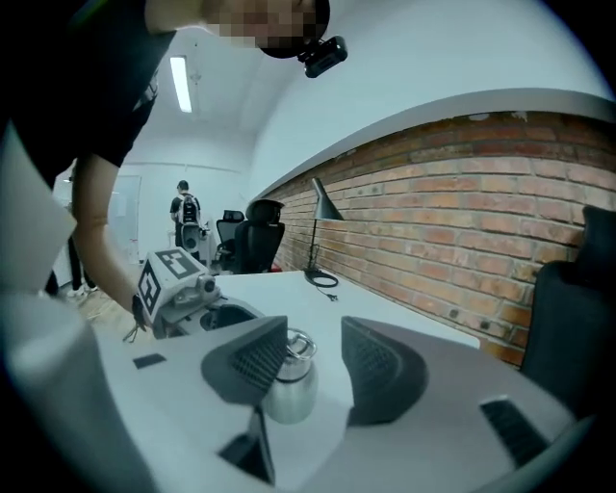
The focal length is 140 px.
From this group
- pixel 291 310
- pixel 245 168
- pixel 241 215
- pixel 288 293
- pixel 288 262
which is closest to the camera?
pixel 291 310

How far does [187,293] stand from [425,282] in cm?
61.0

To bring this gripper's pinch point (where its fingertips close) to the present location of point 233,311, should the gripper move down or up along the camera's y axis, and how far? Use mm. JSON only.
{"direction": "down", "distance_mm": 46}

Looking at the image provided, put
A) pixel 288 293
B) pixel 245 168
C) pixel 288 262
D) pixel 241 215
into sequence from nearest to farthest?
pixel 288 293
pixel 288 262
pixel 241 215
pixel 245 168

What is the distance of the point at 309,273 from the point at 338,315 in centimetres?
32.1

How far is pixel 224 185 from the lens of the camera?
284.3 cm

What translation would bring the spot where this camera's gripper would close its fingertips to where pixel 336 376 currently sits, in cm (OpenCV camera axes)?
(5.0, 18.6, 10.3)

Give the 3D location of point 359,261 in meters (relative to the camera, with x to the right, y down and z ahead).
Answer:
(0.220, 0.075, 0.666)

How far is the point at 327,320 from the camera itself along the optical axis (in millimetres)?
383

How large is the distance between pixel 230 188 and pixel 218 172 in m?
0.45

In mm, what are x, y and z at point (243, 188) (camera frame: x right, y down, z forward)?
(-1633, -1339, 3074)

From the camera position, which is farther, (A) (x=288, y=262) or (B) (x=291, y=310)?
(A) (x=288, y=262)

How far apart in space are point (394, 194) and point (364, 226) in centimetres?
19.3

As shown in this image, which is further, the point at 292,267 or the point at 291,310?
the point at 292,267

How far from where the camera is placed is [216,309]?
0.574 feet

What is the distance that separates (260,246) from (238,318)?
82.0cm

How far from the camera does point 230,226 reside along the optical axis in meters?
2.01

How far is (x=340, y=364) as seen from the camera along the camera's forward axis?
238 mm

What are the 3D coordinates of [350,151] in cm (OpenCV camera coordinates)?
(20.0, -49.7, 67.8)

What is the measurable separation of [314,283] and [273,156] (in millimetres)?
1414

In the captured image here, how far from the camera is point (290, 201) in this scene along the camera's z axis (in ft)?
4.37

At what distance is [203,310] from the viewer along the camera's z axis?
6.32 inches

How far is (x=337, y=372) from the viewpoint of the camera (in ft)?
0.72

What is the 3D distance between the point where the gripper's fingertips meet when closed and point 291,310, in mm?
347

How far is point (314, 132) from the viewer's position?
2.383 ft

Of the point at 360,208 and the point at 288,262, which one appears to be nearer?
the point at 360,208

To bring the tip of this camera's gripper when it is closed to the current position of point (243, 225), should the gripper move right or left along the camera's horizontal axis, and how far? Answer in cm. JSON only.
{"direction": "left", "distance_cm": 40.2}
